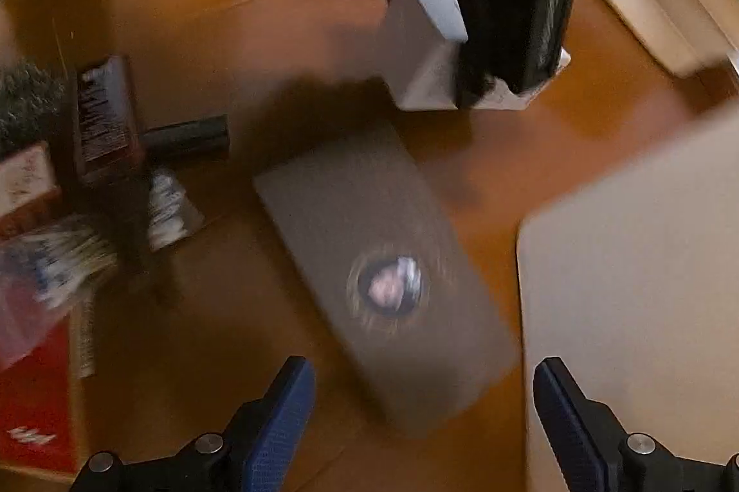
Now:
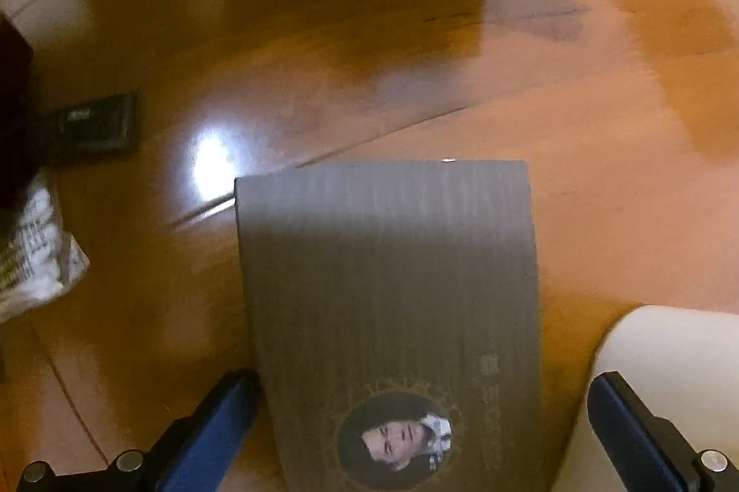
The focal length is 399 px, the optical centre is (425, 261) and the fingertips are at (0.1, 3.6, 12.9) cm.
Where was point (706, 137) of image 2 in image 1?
[583, 122]
